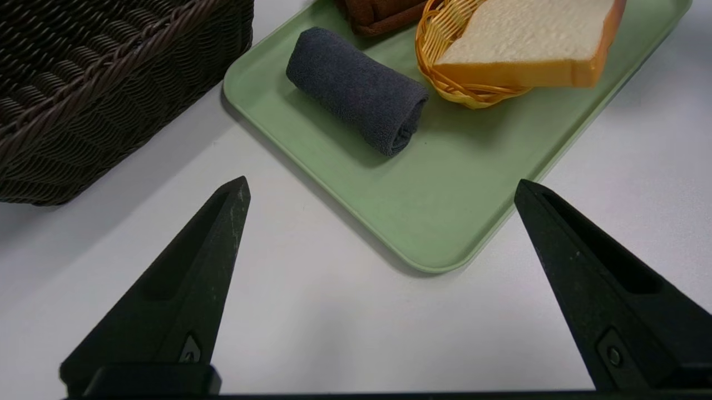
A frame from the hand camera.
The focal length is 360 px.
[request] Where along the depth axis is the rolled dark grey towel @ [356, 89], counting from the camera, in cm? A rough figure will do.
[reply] 27 cm
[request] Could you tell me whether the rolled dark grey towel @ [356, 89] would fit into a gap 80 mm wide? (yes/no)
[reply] Yes
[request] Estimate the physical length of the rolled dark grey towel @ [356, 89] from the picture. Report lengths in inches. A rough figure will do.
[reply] 5 in
